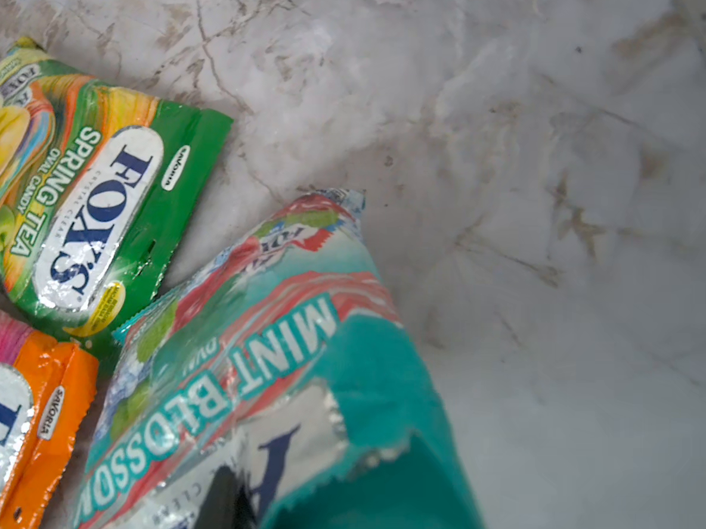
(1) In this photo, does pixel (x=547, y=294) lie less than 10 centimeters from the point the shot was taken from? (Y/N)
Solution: N.
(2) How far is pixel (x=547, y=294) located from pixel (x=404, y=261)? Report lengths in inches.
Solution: Approximately 2.1 inches.
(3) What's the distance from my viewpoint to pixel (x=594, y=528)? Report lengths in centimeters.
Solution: Approximately 15.7 centimeters.
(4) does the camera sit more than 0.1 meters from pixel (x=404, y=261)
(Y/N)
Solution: Y.
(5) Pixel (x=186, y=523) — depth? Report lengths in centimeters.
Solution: Approximately 8.3 centimeters.
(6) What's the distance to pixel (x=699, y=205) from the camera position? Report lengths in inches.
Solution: Approximately 6.9 inches.
